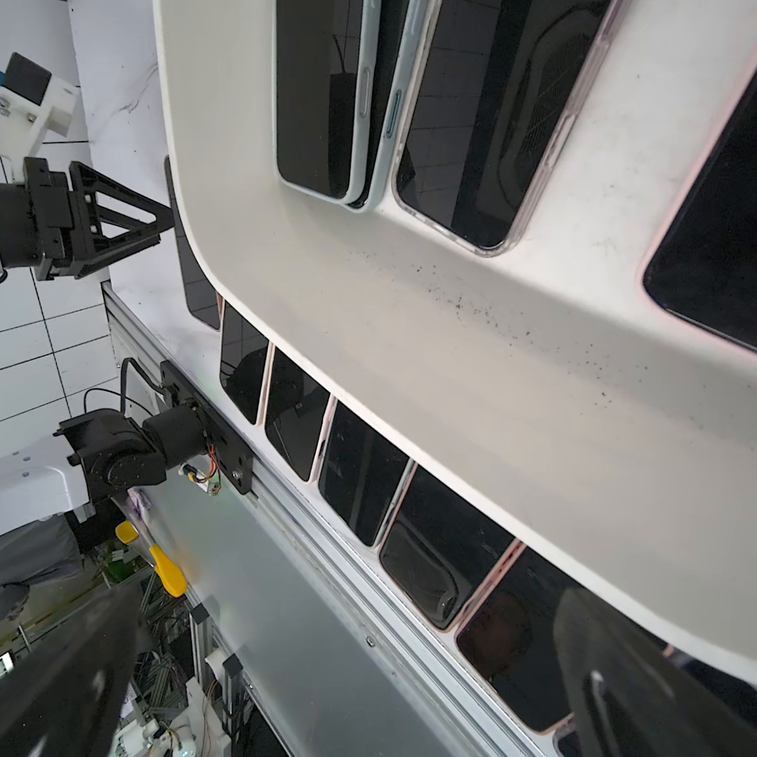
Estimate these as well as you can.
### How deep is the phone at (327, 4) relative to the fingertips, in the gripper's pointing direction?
~21.3cm

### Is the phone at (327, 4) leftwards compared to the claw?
Yes

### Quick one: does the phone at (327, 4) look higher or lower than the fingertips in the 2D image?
Higher

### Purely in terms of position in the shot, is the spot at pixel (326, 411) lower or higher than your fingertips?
Higher

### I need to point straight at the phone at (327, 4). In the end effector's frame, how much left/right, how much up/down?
1.3cm left / 14.2cm up

